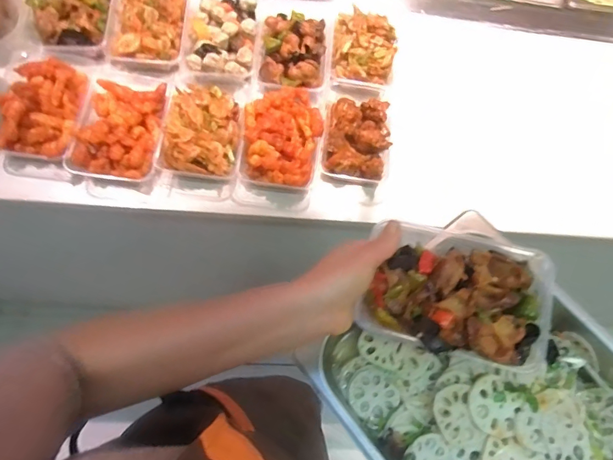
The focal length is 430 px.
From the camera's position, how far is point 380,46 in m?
0.720

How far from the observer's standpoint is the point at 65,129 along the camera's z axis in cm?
63.4

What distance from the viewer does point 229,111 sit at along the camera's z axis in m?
0.670

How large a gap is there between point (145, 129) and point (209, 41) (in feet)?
0.577

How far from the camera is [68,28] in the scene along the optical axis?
0.704m

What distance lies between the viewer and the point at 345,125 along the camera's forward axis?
667mm

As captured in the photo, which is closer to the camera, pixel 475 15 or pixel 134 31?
pixel 134 31

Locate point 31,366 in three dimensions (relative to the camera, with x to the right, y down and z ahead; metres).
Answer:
(-0.165, 0.084, 0.275)

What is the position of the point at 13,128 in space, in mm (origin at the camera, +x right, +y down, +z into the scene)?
(-387, -132, 634)

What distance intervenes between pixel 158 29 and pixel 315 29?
24.2cm

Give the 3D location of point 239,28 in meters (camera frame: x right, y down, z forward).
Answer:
(-0.100, -0.313, 0.717)

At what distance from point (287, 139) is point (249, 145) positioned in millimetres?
66

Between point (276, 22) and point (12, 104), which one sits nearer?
point (12, 104)

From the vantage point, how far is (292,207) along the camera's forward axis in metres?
0.653

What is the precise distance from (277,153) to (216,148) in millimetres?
85

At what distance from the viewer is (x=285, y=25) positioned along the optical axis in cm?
74.6

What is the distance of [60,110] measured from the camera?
0.668 meters

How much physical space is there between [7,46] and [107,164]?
1.011 ft

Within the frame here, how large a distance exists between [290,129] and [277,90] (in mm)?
61

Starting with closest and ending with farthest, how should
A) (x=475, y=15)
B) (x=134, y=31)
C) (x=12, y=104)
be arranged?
(x=12, y=104), (x=134, y=31), (x=475, y=15)

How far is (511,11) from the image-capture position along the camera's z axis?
0.844 m

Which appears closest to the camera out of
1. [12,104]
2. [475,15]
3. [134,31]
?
[12,104]
